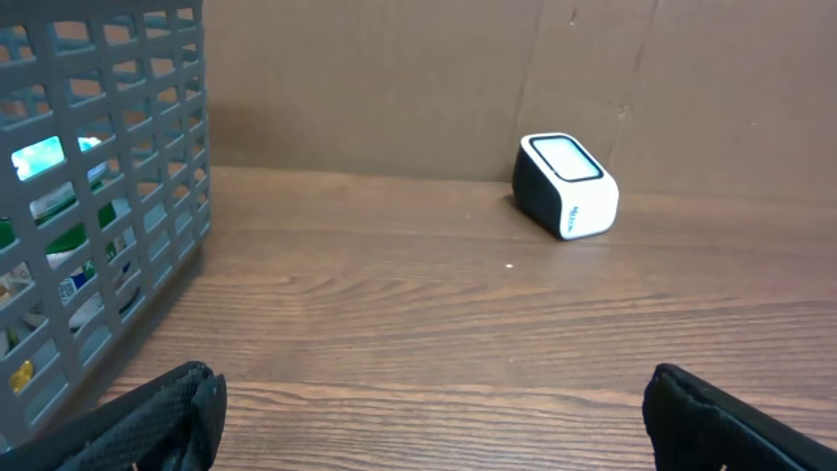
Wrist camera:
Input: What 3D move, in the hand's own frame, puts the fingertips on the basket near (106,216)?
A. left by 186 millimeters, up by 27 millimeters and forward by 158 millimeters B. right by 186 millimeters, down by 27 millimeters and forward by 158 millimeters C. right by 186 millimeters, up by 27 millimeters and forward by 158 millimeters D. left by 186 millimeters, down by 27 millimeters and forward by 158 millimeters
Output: D
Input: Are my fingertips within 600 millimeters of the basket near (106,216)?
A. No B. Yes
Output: B
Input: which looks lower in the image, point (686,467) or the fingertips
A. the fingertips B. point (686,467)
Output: B
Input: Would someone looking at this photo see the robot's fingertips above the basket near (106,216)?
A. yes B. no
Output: B
